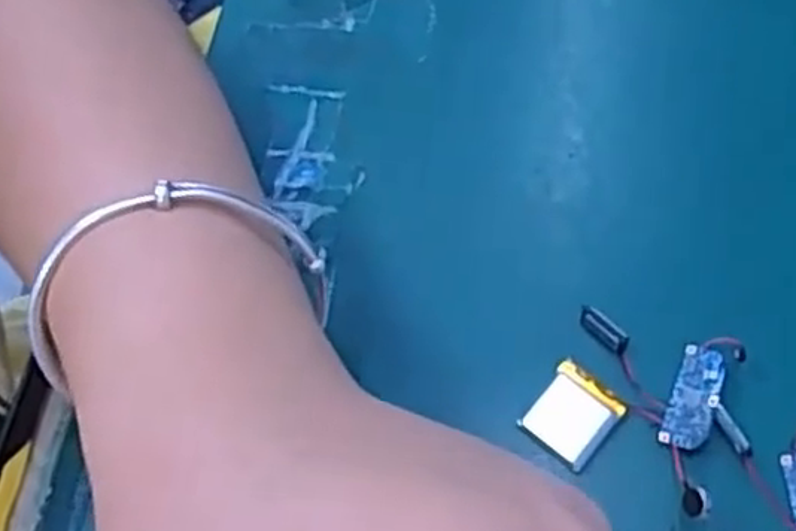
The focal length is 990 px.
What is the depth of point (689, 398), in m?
0.26
